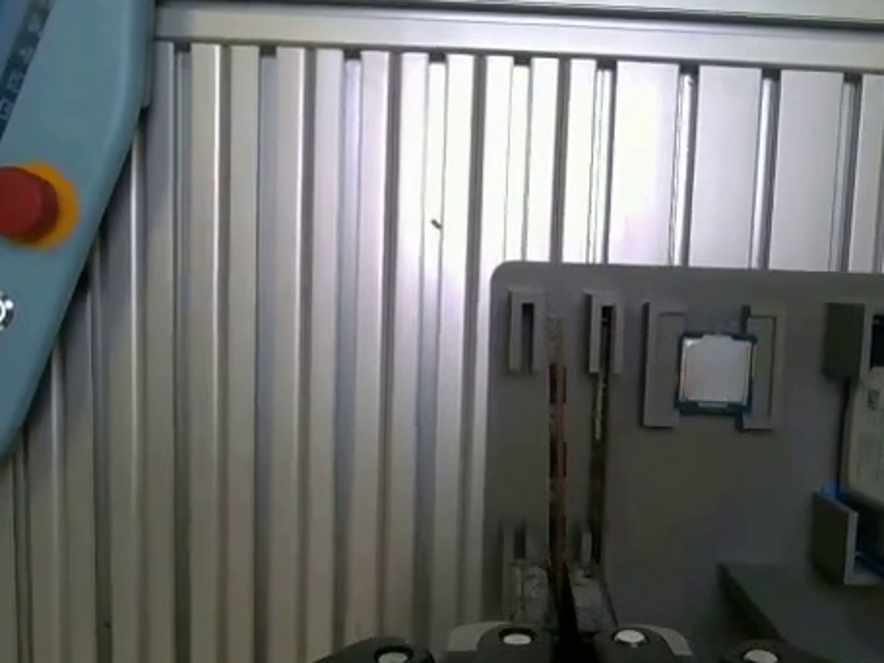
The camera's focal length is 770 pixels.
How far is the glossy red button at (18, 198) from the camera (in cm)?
31.9
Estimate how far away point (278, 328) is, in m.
0.37
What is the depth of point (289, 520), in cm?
37.6
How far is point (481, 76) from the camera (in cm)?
35.8
